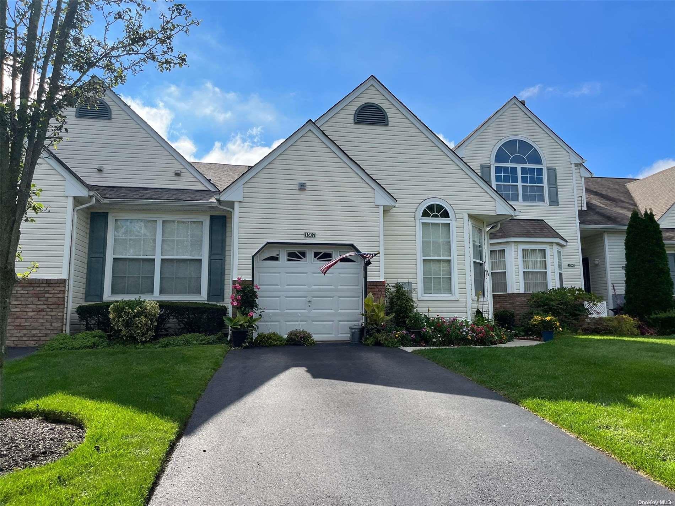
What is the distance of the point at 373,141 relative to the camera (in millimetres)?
14688

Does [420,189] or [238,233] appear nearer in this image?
[238,233]

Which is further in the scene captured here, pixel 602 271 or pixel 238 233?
pixel 602 271

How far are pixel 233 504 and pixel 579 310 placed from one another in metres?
13.8

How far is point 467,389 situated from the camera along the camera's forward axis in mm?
6953

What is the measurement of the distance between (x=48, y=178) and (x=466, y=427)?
11.1 m

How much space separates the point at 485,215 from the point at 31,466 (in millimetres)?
12542

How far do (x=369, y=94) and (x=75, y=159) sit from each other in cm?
879

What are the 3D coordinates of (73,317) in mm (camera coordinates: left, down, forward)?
(6418, 1560, 11688)

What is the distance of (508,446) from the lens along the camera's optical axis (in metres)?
4.79

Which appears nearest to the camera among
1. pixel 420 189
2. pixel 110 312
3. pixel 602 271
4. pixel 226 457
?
pixel 226 457

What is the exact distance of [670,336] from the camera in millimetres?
13281

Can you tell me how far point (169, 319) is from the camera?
1193 cm

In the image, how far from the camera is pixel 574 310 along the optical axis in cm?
1475

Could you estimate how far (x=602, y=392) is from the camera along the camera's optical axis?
6363 mm

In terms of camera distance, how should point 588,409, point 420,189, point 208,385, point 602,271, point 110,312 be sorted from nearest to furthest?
1. point 588,409
2. point 208,385
3. point 110,312
4. point 420,189
5. point 602,271

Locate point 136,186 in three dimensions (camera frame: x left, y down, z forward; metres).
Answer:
(5.67, -1.88, 13.62)

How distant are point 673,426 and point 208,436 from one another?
4818mm

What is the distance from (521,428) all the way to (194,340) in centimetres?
762

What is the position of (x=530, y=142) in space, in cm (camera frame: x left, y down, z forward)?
(-734, -419, 1828)

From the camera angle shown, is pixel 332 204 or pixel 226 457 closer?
pixel 226 457

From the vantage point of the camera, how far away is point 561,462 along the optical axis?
14.4 feet

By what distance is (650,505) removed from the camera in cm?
363
